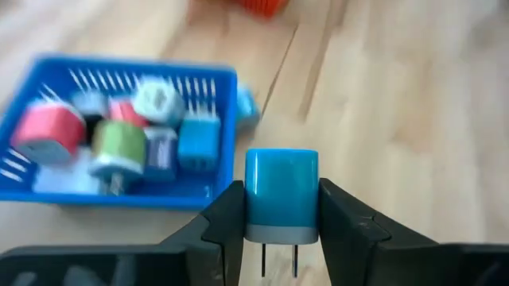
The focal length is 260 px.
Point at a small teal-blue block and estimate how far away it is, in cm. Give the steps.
Position in the image: (199, 136)
Opposite edges: (197, 171), (199, 119)
Apparent span = sqrt((199 - 197)^2 + (171 - 119)^2) = 52 px
Actual span ≈ 4.3 cm
Depth = focal length * actual span / apparent span = 260 * 4.3 / 52 = 21.5 cm
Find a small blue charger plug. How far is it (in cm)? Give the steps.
Position in the image: (281, 169)
Opposite edges: (248, 212), (317, 213)
Apparent span = sqrt((317 - 248)^2 + (213 - 212)^2) = 69 px
Actual span ≈ 2.5 cm
Depth = focal length * actual span / apparent span = 260 * 2.5 / 69 = 9.4 cm
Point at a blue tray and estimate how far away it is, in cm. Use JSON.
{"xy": [50, 78], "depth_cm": 19.7}
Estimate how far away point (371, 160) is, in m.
0.250
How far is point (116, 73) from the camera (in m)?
0.204
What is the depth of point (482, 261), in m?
0.036
